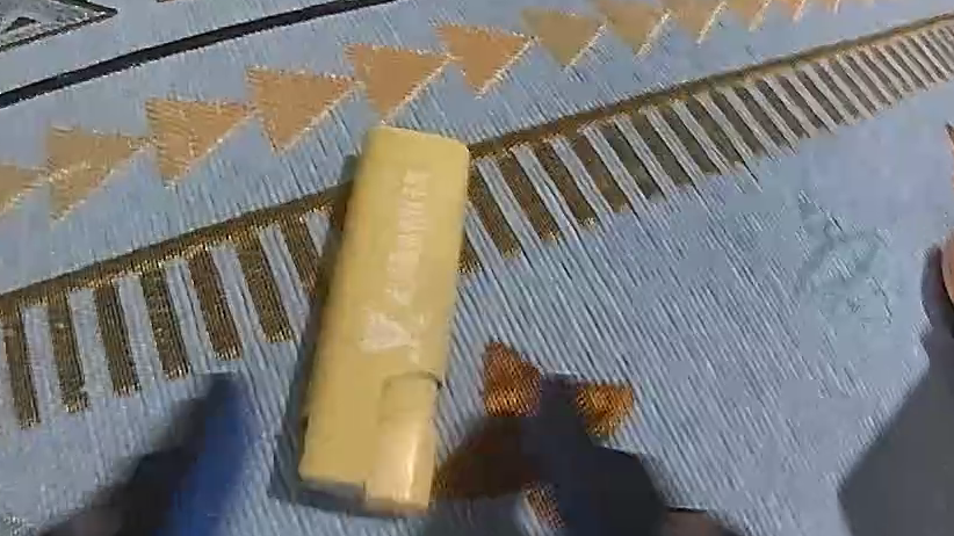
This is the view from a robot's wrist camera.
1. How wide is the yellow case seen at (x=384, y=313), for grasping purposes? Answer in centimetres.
~2.5 centimetres
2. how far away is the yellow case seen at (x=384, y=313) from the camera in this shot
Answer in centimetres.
~13.0 centimetres
